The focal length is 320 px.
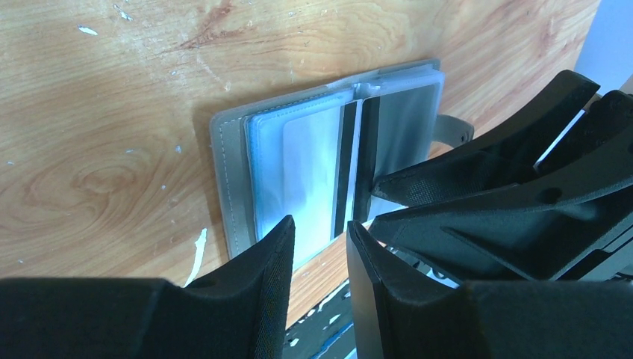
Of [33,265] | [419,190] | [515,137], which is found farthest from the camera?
[419,190]

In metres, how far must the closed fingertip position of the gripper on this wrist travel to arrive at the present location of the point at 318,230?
0.037

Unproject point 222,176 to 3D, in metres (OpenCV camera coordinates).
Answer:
(-0.042, -0.003, 0.136)

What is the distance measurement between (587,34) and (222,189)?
1.731ft

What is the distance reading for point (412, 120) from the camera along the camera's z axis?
0.196 metres

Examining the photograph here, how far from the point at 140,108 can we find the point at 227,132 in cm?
3.1

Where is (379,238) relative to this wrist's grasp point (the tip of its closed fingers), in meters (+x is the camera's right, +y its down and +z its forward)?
(0.031, 0.011, 0.020)

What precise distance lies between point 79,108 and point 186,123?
0.109 feet

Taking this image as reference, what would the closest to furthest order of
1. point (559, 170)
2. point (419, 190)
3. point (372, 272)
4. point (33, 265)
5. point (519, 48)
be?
point (372, 272), point (33, 265), point (559, 170), point (419, 190), point (519, 48)

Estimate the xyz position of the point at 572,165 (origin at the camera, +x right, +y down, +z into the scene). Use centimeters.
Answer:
(10.3, -0.7, 13.1)

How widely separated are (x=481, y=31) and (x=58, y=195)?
0.877 feet

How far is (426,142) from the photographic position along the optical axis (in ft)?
0.715

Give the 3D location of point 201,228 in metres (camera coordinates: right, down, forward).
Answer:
(-0.054, 0.021, 0.145)

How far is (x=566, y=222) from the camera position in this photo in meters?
0.141

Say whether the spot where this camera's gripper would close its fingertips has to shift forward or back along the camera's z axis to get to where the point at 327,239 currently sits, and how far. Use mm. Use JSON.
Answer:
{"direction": "forward", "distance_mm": 47}

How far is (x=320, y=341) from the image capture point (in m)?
0.282

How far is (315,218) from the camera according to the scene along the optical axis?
0.179 metres

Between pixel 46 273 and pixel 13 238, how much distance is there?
1.7 centimetres

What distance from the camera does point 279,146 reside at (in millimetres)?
140

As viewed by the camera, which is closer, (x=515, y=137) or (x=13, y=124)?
(x=13, y=124)

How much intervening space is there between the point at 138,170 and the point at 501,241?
0.528ft

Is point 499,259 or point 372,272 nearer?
point 372,272

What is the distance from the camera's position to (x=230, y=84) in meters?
0.125

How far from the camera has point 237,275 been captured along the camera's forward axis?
0.080 metres

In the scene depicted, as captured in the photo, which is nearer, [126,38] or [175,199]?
[126,38]

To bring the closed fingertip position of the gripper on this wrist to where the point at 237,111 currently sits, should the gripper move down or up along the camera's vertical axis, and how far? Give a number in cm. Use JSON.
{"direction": "up", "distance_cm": 4.7}

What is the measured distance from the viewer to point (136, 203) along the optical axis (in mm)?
120
